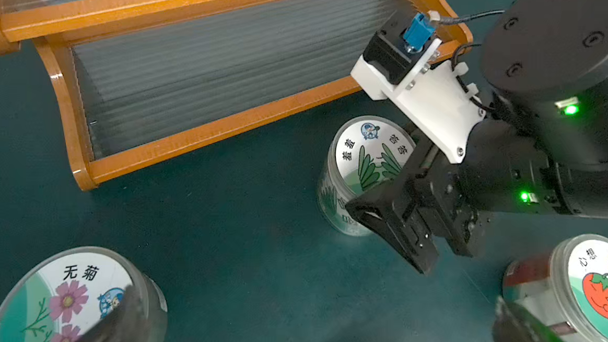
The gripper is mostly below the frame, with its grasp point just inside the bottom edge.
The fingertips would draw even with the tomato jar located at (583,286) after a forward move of 13.3 cm.
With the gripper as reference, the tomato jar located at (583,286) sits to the right.
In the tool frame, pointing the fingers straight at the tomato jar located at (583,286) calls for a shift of 21.1 cm right and 15.1 cm down.
